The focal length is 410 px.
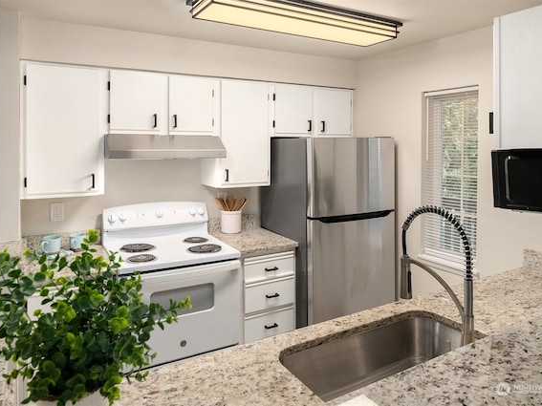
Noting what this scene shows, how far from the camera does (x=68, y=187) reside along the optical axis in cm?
271

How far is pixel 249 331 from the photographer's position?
3.04m

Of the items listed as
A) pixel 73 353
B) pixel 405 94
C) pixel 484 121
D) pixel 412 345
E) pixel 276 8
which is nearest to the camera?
pixel 73 353

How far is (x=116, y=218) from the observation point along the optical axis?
3057mm

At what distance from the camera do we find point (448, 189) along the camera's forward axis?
334 cm

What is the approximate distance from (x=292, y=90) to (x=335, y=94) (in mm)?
504

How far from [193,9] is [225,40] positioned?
35.4 inches

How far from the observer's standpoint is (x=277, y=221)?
3.48 m

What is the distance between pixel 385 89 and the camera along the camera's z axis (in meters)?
3.70

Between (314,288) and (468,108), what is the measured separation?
183 centimetres

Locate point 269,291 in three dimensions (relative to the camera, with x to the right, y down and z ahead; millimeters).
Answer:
(-16, 681, 3110)

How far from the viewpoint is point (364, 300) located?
3.39 m

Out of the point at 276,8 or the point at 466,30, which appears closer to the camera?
the point at 276,8

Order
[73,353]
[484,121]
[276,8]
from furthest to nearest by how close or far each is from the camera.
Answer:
[484,121], [276,8], [73,353]

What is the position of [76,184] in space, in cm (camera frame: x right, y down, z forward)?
(-132, -12, 274)

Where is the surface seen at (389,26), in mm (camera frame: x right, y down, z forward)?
(778, -1163, 2690)

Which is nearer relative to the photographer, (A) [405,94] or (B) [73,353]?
(B) [73,353]

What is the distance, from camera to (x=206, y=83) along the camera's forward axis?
3135 mm

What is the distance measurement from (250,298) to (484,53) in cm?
243

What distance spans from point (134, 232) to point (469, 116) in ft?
9.02

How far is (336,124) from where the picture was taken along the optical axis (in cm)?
386

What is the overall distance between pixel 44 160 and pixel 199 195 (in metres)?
1.25

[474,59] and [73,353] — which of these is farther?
[474,59]
